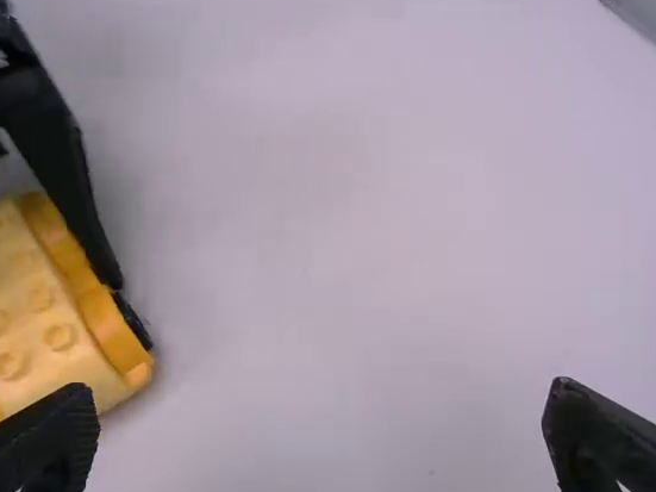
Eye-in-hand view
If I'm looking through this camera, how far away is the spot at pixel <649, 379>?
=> Maybe 20.5 cm.
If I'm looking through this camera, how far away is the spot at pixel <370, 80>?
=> Maybe 26.6 cm.
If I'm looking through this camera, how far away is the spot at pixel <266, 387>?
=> Maybe 19.0 cm.
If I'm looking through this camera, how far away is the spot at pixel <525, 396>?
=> Maybe 19.7 cm.
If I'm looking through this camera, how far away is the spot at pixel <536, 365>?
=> Maybe 20.3 cm.
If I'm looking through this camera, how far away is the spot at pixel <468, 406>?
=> Maybe 19.4 cm.
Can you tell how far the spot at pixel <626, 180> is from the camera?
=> The spot at pixel <626, 180> sits about 25.0 cm away.
